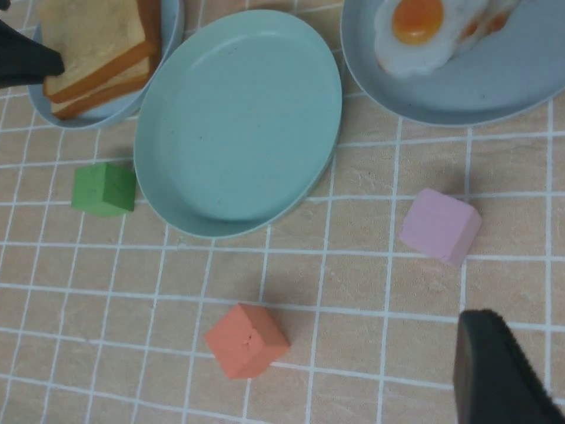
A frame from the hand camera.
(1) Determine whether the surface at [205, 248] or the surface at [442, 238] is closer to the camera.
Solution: The surface at [442, 238], I think.
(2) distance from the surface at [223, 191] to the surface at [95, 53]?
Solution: Around 7.0 inches, point to point.
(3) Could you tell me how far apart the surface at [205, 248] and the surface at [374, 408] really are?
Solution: Around 6.9 inches, point to point.
